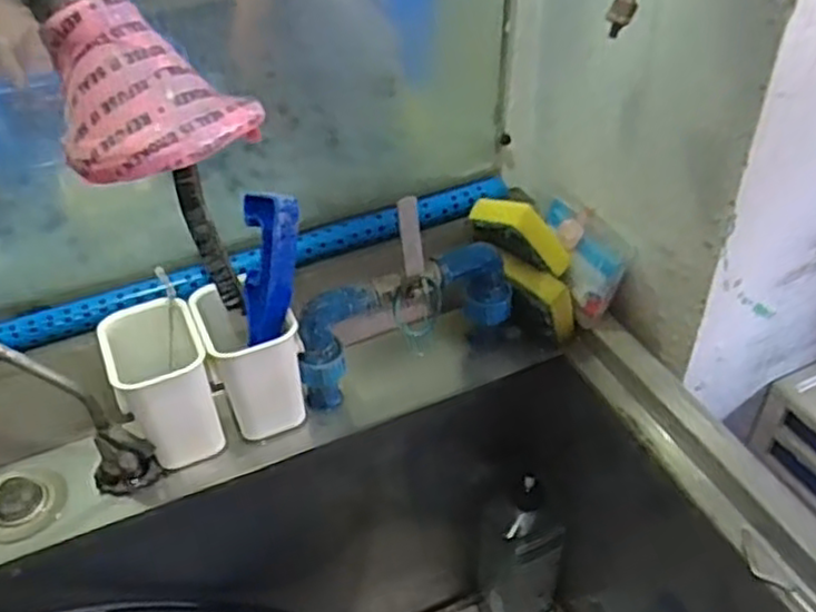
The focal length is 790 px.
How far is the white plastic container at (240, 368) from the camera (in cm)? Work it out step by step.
Endpoints: (212, 284), (270, 438)
Actual size ≈ 13.8 cm
Apparent size = sqrt((270 - 212)^2 + (438 - 284)^2) = 165 px
Depth = focal length * actual size / apparent size = 790 * 13.8 / 165 = 66.1 cm
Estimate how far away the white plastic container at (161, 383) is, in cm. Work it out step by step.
Endpoints: (136, 305), (190, 466)
Actual size ≈ 13.6 cm
Apparent size = sqrt((190 - 136)^2 + (466 - 305)^2) = 170 px
Depth = focal length * actual size / apparent size = 790 * 13.6 / 170 = 63.2 cm
